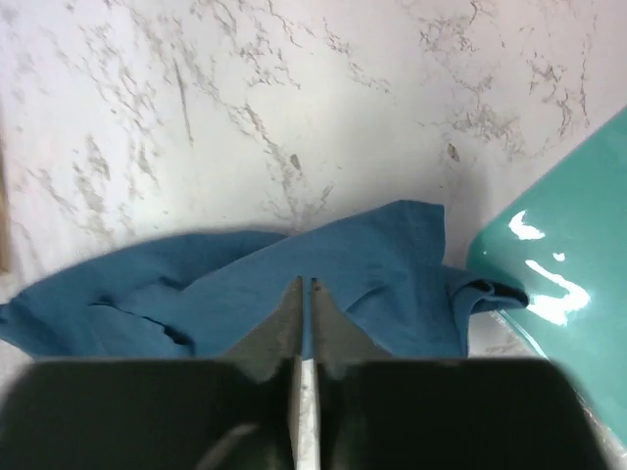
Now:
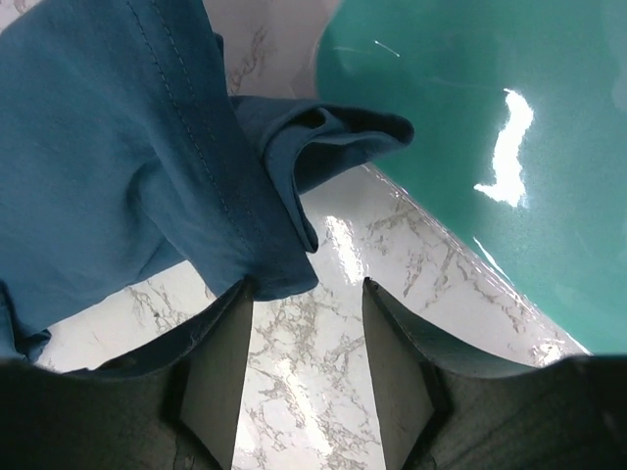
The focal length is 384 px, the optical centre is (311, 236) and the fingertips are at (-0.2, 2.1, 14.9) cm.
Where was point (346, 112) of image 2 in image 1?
[494, 285]
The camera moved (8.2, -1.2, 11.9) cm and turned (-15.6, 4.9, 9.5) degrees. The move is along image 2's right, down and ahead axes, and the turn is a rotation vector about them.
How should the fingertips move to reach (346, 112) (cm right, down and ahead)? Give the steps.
Same point in image 1: (494, 285)
Lens distortion: small
With the camera's turn undone = (494, 285) rotated by (15.6, -4.9, -9.5) degrees = (454, 153)
Parallax in x = 454 - 346 = 108 px
Pixels from centre = 454 - 311 = 143 px
Depth = (focal length * move right - pixels from centre * move ahead) / parallax = (384 * 8.2 - 143 * 11.9) / 108 = (3148.8 - 1701.7) / 108 = 1447.1 / 108 = 13.4 cm
Right of the camera = (x - centre x) * depth / focal length = (346 - 311) * 13.4 / 384 = 1.2 cm
Down from the camera = (y - centre y) * depth / focal length = (112 - 236) * 13.4 / 384 = -4.3 cm
Offset = (right, down, depth) - fingertips = (1.2, -4.3, 13.4) - (-0.2, 2.1, 14.9) = (1.4, -6.4, -1.5) cm
Between the fingers? no
